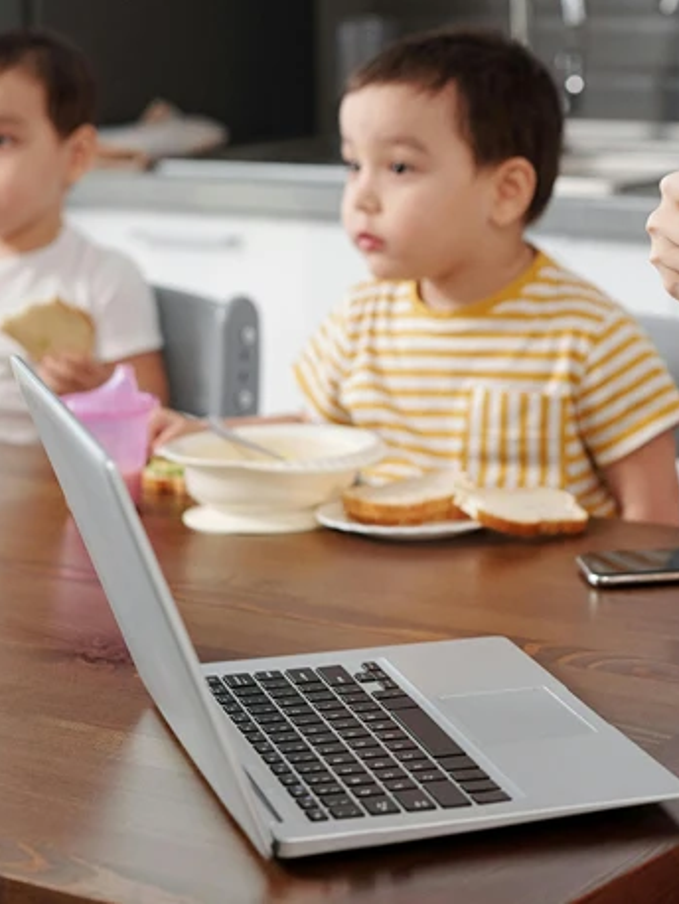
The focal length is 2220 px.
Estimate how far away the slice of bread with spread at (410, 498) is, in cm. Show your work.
Edges: (341, 499), (464, 484)
True size ≈ 9.0 cm
Apparent size = sqrt((464 - 341)^2 + (499 - 484)^2) = 124 px
Distance from the camera = focal length * true size / apparent size = 2220 * 9.0 / 124 = 161.1 cm
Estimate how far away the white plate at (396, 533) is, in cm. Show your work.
Edges: (316, 512), (474, 533)
True size ≈ 11.5 cm
Apparent size = sqrt((474 - 316)^2 + (533 - 512)^2) = 159 px
Distance from the camera = focal length * true size / apparent size = 2220 * 11.5 / 159 = 160.6 cm
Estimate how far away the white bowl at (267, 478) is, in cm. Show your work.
Edges: (159, 453), (383, 443)
True size ≈ 16.5 cm
Apparent size = sqrt((383 - 159)^2 + (453 - 443)^2) = 224 px
Distance from the camera = focal length * true size / apparent size = 2220 * 16.5 / 224 = 163.5 cm
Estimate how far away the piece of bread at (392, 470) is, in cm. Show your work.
Edges: (358, 484), (434, 467)
True size ≈ 6.7 cm
Apparent size = sqrt((434 - 358)^2 + (484 - 467)^2) = 78 px
Distance from the camera = focal length * true size / apparent size = 2220 * 6.7 / 78 = 190.7 cm
